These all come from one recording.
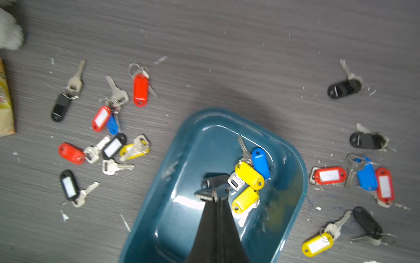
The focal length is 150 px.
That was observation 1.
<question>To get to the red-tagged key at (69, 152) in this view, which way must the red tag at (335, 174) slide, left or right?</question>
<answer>Left.</answer>
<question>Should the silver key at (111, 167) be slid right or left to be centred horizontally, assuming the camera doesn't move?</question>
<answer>Right.</answer>
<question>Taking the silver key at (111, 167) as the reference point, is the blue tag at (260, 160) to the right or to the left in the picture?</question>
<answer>Right.</answer>
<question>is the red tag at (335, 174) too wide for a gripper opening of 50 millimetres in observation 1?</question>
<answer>No.</answer>
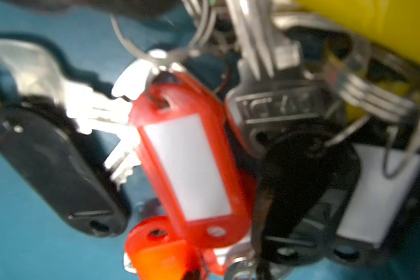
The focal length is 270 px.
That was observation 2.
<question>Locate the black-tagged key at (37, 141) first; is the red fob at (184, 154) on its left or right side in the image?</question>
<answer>Right.</answer>
